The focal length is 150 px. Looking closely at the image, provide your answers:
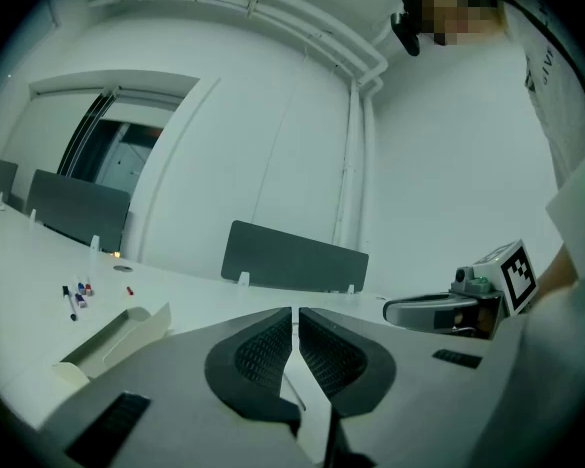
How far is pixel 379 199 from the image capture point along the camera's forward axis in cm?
100.0

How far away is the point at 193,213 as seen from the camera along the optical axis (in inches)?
24.49

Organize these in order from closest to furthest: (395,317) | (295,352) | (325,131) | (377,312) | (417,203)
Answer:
(395,317) → (295,352) → (377,312) → (417,203) → (325,131)

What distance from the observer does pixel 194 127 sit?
2.009 feet

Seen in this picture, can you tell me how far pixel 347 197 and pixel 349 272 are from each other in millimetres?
464

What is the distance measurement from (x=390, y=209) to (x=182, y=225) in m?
1.221

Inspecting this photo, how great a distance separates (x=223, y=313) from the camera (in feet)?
1.078

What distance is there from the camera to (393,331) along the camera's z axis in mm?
60

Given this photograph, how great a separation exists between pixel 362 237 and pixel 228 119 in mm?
1100

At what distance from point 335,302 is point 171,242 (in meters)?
0.777

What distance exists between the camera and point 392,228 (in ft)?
2.905

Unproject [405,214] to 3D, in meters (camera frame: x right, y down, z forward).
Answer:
(0.729, -0.128, 0.834)

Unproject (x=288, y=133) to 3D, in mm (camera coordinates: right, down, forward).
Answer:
(-28, -628, 843)

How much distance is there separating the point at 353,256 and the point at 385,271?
0.261 m

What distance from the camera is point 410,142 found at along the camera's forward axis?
2.891 ft

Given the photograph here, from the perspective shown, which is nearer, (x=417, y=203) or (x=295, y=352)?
(x=295, y=352)

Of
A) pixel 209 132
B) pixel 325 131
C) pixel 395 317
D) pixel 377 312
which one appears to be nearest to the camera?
pixel 395 317

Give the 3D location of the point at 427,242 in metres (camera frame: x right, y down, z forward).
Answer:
(0.782, 0.049, 0.697)

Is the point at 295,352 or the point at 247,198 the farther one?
the point at 247,198

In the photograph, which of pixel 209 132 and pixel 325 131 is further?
pixel 325 131

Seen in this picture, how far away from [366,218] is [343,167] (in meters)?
0.410

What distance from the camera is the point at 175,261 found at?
584 millimetres

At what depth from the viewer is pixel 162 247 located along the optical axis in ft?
1.836
